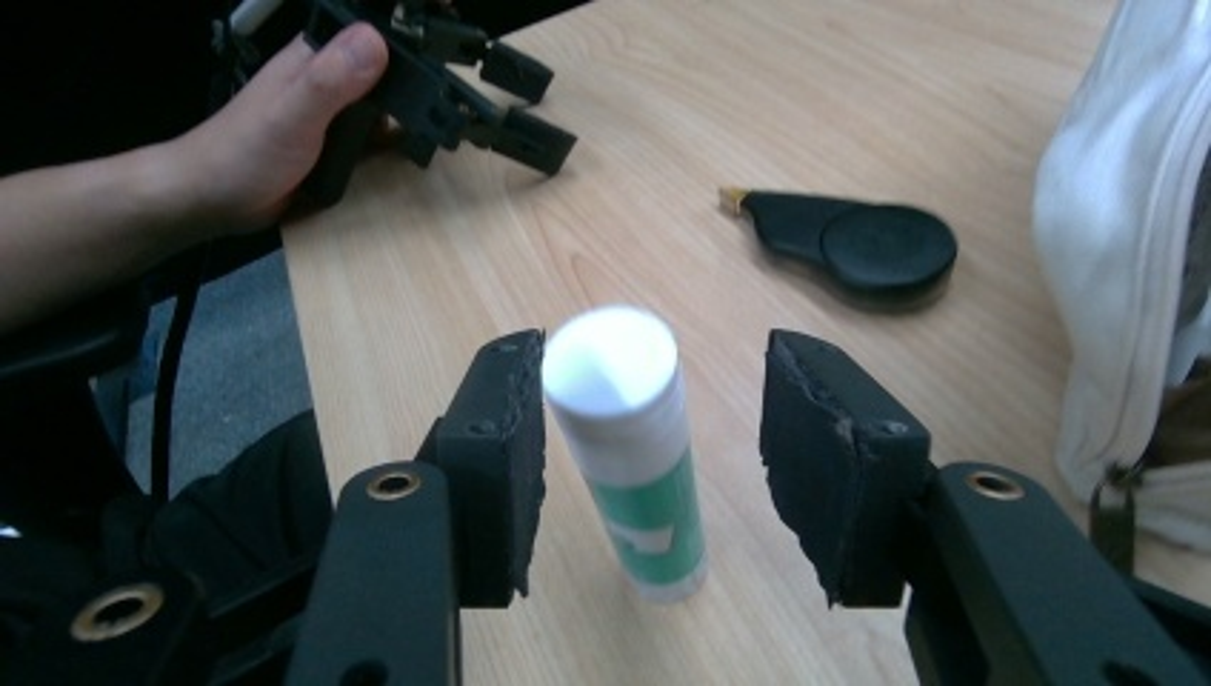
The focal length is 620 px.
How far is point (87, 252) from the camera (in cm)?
31.0
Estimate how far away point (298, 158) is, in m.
0.298
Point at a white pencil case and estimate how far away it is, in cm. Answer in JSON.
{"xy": [1129, 258], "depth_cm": 12.1}
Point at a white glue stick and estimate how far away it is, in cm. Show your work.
Position in the image: (629, 441)
Edges: (579, 463), (689, 445)
Apparent size = √((689 - 579)² + (463 - 445)²) = 111 px
Real size ≈ 2.2 cm
Depth = focal length · real size / apparent size = 620 · 2.2 / 111 = 12.3 cm
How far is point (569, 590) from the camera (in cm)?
18.4
